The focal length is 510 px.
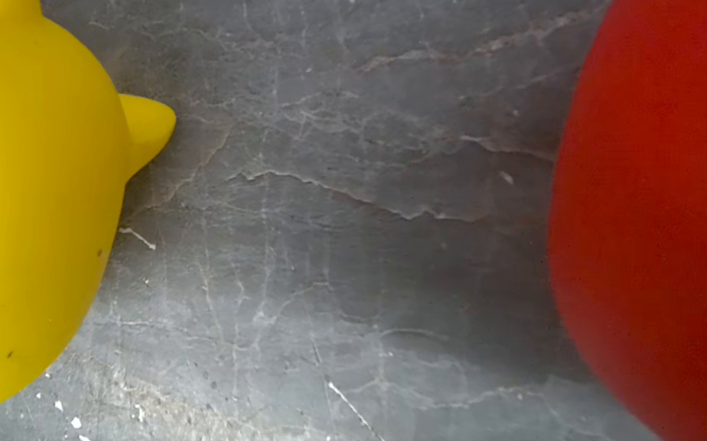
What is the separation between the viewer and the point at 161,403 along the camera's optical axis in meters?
0.171

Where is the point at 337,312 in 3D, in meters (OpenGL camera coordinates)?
(-0.007, -0.026, -0.165)

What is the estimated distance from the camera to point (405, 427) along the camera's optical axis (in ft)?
0.543

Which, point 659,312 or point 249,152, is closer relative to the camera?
point 659,312

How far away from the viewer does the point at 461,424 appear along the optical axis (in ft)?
0.538

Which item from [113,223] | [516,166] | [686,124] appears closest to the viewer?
[686,124]

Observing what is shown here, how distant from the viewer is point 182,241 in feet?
0.550

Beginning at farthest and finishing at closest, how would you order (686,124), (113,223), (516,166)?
(516,166) → (113,223) → (686,124)

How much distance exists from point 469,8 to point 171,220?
10.9 centimetres

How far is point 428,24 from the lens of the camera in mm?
159

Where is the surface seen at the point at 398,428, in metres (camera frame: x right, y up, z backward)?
(0.010, -0.056, -0.166)

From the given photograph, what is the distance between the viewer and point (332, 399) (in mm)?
166

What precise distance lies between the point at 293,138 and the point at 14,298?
0.095m

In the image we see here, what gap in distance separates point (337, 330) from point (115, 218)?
77 mm

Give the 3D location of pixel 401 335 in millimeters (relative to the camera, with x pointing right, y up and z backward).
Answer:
(11, -31, -164)

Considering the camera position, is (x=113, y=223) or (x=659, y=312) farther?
(x=113, y=223)

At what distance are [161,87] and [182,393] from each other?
99 mm

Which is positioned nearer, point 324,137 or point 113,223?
point 113,223

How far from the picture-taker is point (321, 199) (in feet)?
0.536

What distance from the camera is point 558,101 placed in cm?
15.8

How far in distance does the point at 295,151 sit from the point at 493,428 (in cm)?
9.1

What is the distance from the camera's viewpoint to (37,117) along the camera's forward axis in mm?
91

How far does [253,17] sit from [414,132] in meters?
0.061
